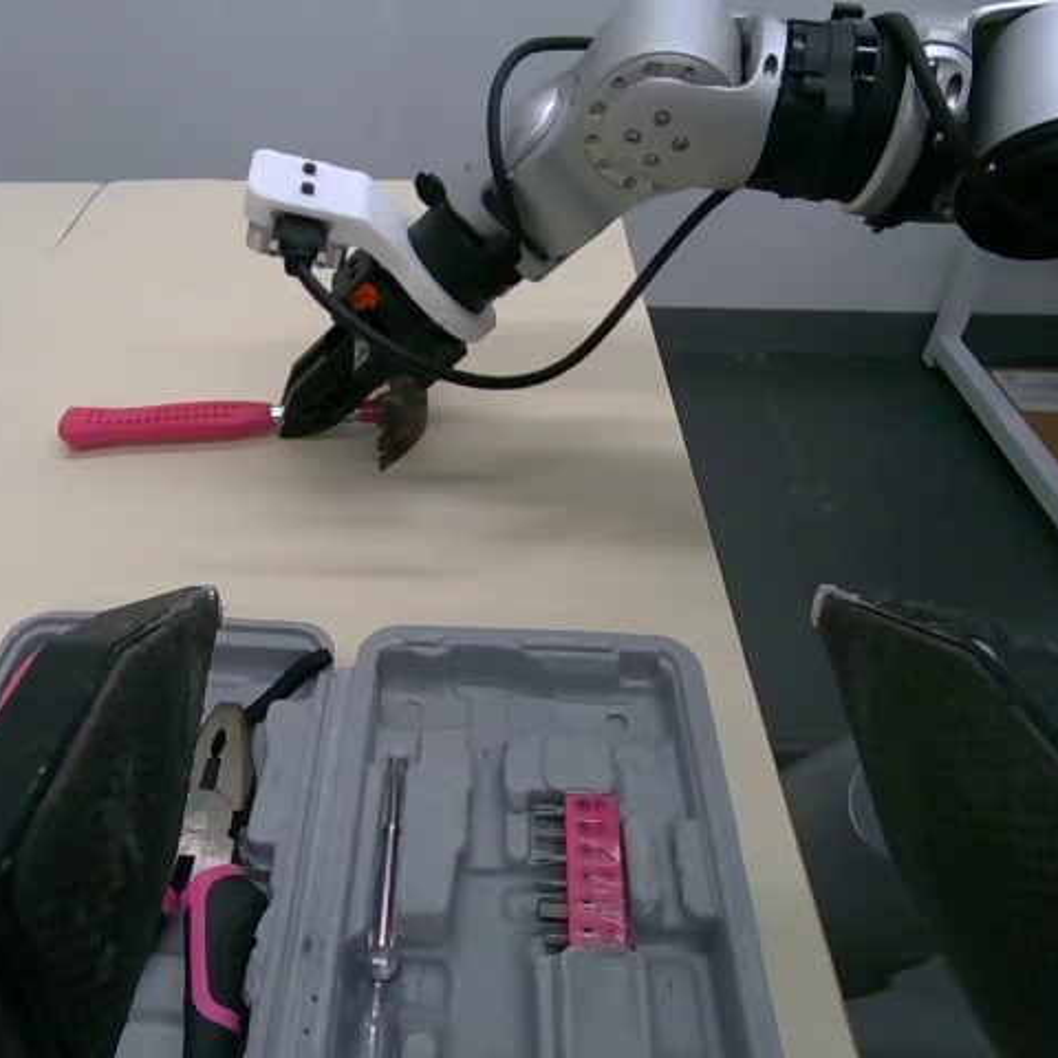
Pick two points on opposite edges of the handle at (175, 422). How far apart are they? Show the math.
True size ≈ 10.1 cm
Edges: (58, 429), (271, 418)
Size in the image = √((271 − 58)² + (429 − 418)²) = 213 px
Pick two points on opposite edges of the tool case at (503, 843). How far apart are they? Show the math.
True size ≈ 14.8 cm
Edges: (239, 843), (737, 843)
Size in the image = 737 − 239 = 498 px
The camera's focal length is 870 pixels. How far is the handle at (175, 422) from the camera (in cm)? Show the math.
Depth = focal length × true size ÷ size in the image = 870 × 10.1 ÷ 213 = 41.3 cm
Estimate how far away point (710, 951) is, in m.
0.240
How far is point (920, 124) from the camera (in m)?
0.283
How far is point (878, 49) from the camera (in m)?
0.283
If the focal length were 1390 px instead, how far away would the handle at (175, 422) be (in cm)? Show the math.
Depth = focal length × true size ÷ size in the image = 1390 × 10.1 ÷ 213 = 65.9 cm
